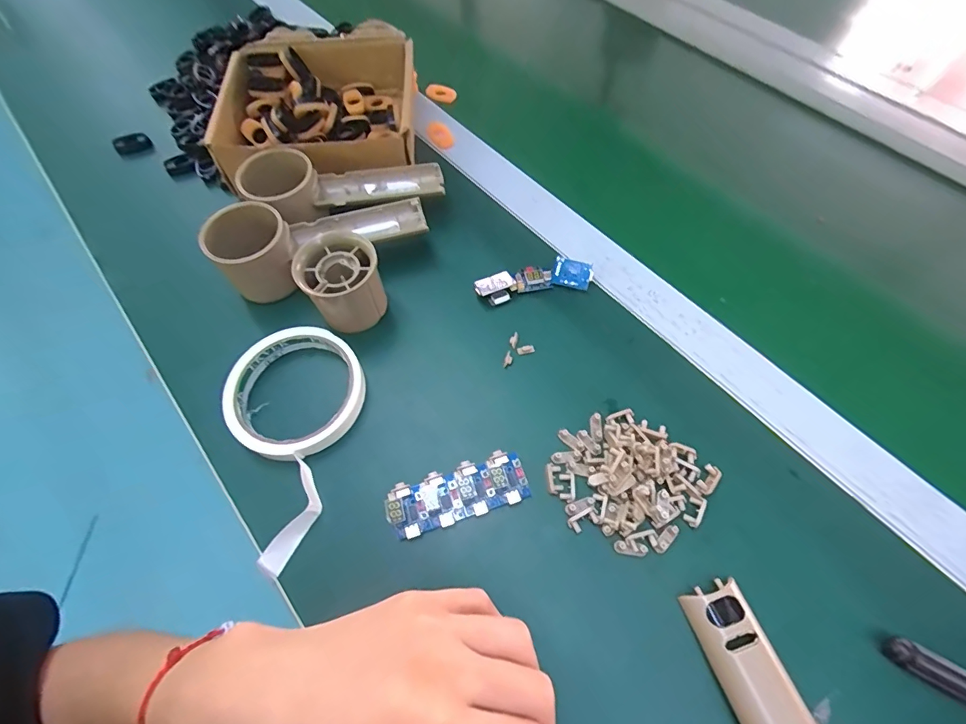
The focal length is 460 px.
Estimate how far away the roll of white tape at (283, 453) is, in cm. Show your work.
Edge pixels: (348, 345), (260, 568)
True size ≈ 15.7 cm
Size in the image = √((348 - 260)² + (568 - 345)²) = 240 px
Depth = focal length × true size / size in the image = 460 × 15.7 / 240 = 30.1 cm
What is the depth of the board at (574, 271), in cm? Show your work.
Edge pixels: (552, 270), (592, 279)
True size ≈ 3.2 cm
Size in the image = √((592 - 552)² + (279 - 270)²) = 41 px
Depth = focal length × true size / size in the image = 460 × 3.2 / 41 = 35.9 cm
